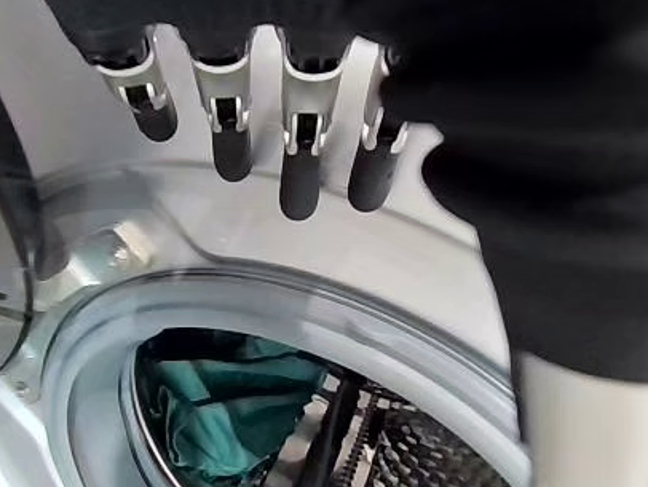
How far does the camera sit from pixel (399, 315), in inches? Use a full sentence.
The range from the camera to pixel (399, 315) is 7.9 in.

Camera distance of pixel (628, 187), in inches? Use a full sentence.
Pixel (628, 187) sits 2.4 in from the camera.

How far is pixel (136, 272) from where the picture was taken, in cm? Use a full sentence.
Relative to the camera, pixel (136, 272) sits at a depth of 22.8 cm.

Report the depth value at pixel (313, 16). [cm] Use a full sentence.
The depth of pixel (313, 16) is 7.4 cm.

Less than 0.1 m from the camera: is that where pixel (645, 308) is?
Yes

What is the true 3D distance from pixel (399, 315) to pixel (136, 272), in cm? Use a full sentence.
Measured point to point, pixel (399, 315) and pixel (136, 272) are 12.2 cm apart.

